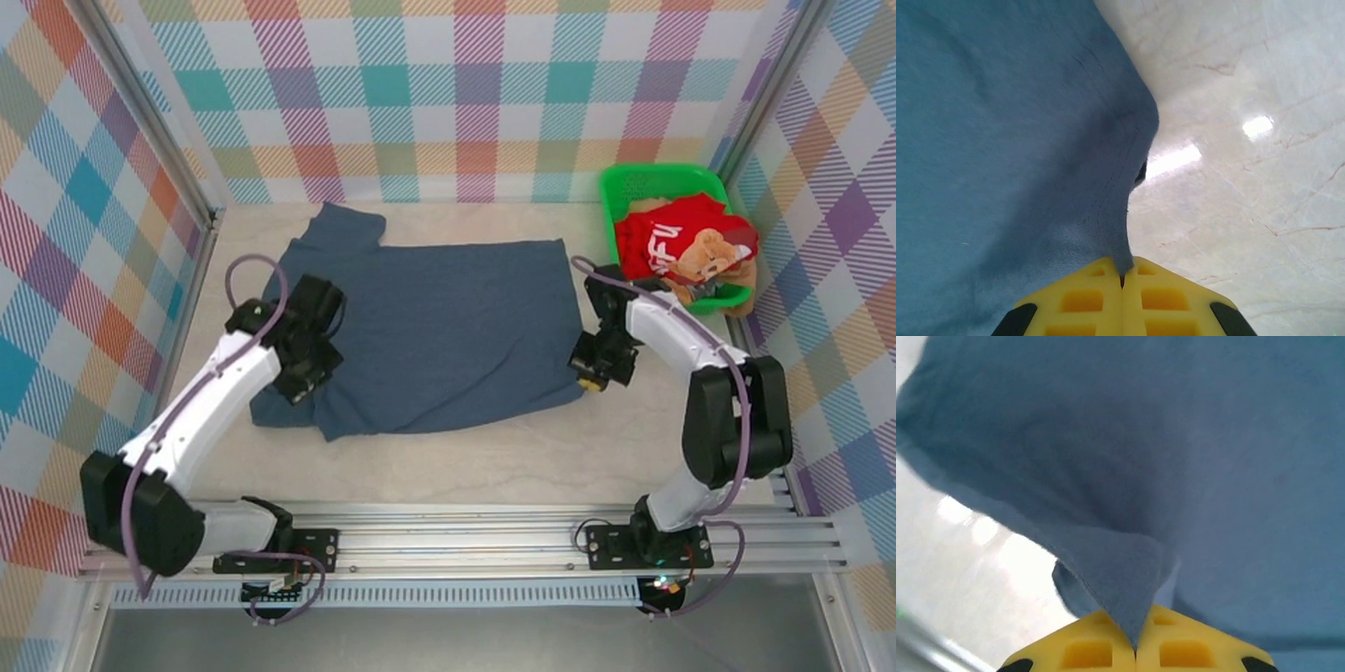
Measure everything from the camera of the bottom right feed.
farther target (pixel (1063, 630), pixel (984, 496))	Pixel (984, 496).
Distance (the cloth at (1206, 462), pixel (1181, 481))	2.1cm.
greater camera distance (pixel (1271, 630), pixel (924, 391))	Pixel (1271, 630).
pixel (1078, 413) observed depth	21.8cm.
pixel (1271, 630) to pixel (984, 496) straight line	24.0cm.
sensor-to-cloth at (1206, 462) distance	23.0cm.
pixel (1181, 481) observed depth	23.2cm.
